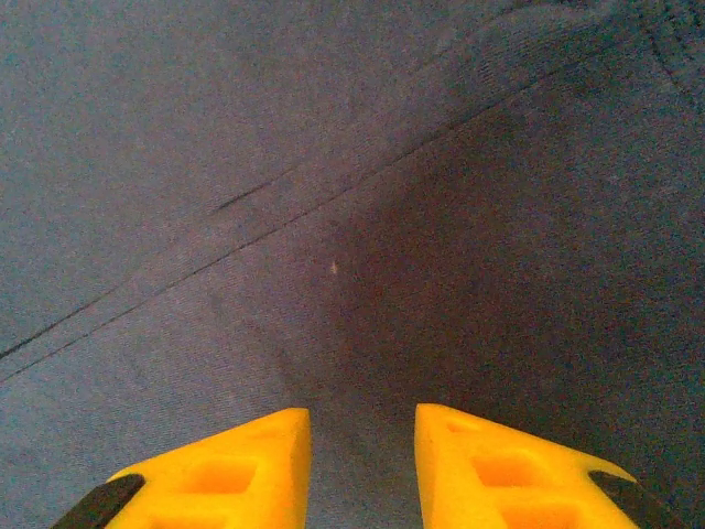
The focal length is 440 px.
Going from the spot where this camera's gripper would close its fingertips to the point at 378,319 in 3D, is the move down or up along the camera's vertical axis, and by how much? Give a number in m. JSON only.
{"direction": "up", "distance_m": 0.022}

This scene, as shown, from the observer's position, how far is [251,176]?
127mm

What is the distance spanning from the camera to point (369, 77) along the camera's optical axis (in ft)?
0.369

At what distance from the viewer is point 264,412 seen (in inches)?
4.83

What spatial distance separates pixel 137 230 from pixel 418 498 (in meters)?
0.118

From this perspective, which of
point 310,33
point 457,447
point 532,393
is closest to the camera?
point 457,447

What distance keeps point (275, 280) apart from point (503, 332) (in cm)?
6.2

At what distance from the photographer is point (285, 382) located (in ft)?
0.394

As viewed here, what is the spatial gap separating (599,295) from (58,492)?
0.619 ft

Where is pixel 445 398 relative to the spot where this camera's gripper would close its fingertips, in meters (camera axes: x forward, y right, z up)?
(0.009, 0.020, 0.004)

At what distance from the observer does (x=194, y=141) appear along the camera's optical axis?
0.136 m

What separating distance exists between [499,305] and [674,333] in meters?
0.033

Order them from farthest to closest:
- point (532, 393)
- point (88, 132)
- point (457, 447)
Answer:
point (88, 132) → point (532, 393) → point (457, 447)

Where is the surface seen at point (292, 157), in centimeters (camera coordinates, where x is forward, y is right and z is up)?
(12.1, -1.7, 3.1)

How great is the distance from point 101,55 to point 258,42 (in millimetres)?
68

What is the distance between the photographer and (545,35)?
0.312ft

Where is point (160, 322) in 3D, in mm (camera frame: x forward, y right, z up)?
(140, -62, -17)

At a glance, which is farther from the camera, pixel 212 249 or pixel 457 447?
pixel 212 249

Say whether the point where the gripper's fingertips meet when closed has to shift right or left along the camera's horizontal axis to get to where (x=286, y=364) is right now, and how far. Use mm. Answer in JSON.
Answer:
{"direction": "left", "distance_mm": 20}

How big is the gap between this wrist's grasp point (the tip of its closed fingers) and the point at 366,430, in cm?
1.8

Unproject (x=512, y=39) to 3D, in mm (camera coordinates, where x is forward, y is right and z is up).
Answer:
(98, 37, 52)

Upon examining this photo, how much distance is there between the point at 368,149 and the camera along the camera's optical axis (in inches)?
4.42

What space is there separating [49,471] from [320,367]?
123 millimetres

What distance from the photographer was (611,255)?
0.089 metres

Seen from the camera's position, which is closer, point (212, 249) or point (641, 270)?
point (641, 270)

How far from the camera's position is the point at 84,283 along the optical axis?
0.155 m

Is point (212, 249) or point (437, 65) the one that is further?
point (212, 249)
